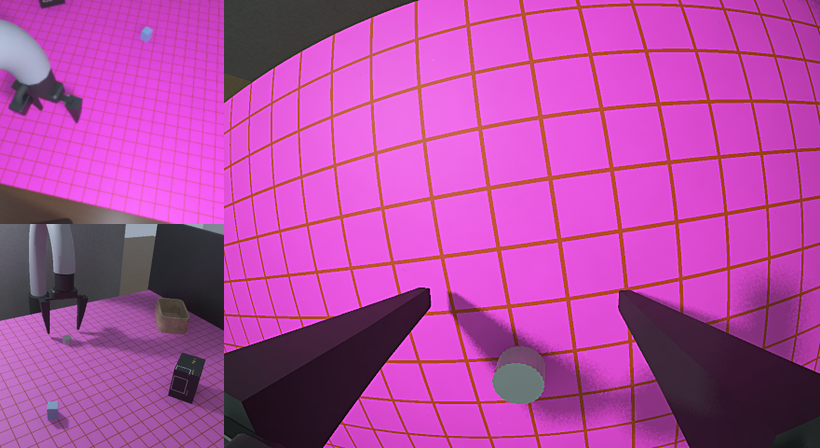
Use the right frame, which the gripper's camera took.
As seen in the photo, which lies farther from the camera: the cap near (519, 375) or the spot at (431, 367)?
spot at (431, 367)
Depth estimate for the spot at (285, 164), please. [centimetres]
18.3
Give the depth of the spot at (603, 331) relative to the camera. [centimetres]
17.1
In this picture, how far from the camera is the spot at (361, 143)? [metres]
0.175
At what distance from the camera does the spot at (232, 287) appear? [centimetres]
20.3
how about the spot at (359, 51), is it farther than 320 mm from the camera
No
